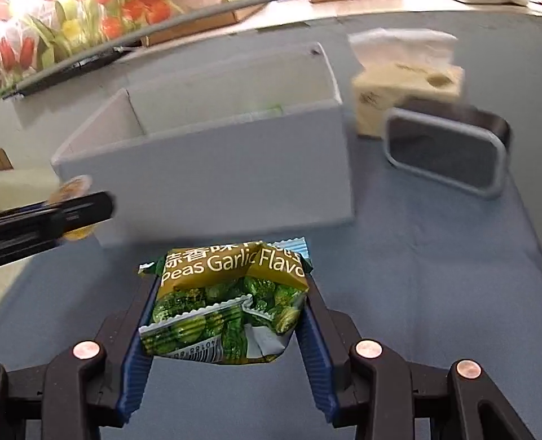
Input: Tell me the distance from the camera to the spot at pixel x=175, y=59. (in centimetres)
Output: 60.8
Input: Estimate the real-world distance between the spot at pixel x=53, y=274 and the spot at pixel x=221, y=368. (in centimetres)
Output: 25.0
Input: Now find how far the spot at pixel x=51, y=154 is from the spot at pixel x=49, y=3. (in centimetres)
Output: 50.1
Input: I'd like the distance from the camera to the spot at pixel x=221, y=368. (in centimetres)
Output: 23.4
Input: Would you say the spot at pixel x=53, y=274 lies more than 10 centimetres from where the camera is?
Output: Yes.
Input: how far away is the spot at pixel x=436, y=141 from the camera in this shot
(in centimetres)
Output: 30.8
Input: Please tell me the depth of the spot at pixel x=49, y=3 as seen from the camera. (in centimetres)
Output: 50.7
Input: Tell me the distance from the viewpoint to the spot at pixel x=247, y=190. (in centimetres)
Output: 30.4
